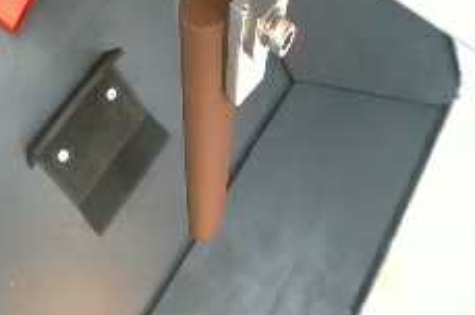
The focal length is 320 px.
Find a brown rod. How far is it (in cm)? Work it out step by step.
Position in the image: (208, 115)
Endpoints: (184, 99), (234, 103)
Apparent span = sqrt((234 - 184)**2 + (103 - 99)**2) = 50 px
True span ~ 2.4 cm
Distance from the camera = focal length * true span / apparent span = 320 * 2.4 / 50 = 15.4 cm
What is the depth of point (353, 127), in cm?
49.7
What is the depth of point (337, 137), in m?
0.494
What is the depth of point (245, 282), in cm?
43.5
